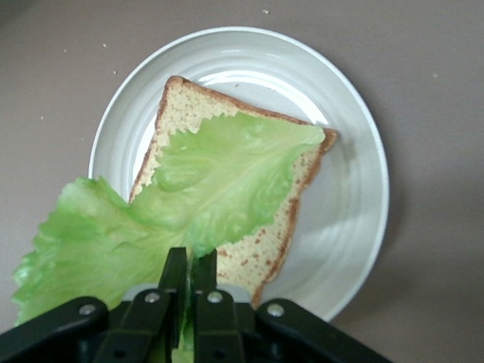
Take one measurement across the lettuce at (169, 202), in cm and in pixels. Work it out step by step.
Actual span ≈ 14.6 cm
Endpoints: (18, 284), (313, 126)
Apparent span = √((313 − 18)² + (284 − 126)²) = 335 px
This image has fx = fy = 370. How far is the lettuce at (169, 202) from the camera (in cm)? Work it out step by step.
Distance from the camera = focal length × actual span / apparent span = 370 × 14.6 / 335 = 16.1 cm
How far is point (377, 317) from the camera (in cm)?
21.4
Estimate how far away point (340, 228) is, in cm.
21.6
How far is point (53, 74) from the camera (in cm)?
33.3
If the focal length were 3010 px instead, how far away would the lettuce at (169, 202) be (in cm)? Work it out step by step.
Distance from the camera = focal length × actual span / apparent span = 3010 × 14.6 / 335 = 131.2 cm
